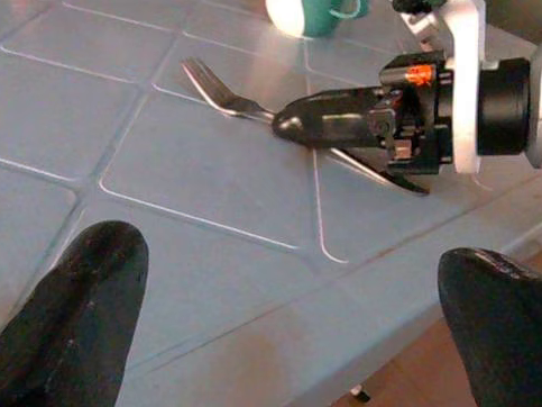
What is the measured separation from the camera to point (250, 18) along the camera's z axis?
0.427m

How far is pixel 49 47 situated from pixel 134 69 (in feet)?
0.191

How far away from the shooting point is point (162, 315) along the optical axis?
0.506 ft

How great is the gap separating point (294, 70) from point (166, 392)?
273mm

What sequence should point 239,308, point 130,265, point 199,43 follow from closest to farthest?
point 130,265 < point 239,308 < point 199,43

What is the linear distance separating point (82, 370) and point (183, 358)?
81mm

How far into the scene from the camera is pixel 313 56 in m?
0.382

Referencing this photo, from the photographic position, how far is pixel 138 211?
0.192 metres

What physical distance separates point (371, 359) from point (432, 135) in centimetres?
11.0

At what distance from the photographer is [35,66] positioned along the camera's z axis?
0.906ft

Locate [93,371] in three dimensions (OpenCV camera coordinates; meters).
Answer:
(-0.028, 0.026, 0.070)

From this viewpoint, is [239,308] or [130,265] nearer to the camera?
[130,265]

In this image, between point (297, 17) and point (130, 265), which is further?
point (297, 17)

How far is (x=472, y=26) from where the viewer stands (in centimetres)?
20.1

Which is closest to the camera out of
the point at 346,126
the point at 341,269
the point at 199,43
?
the point at 341,269

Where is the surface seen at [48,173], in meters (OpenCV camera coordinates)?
(-0.099, -0.013, 0.200)

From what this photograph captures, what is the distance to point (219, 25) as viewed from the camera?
39.7cm

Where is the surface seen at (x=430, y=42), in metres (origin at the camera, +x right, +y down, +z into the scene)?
(0.078, -0.079, 0.227)

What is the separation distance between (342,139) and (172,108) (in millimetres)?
101

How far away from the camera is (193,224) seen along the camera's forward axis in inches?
7.61

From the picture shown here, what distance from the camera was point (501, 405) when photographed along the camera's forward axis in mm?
77

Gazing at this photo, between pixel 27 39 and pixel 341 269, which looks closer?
pixel 341 269

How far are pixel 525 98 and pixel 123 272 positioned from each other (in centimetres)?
19.6
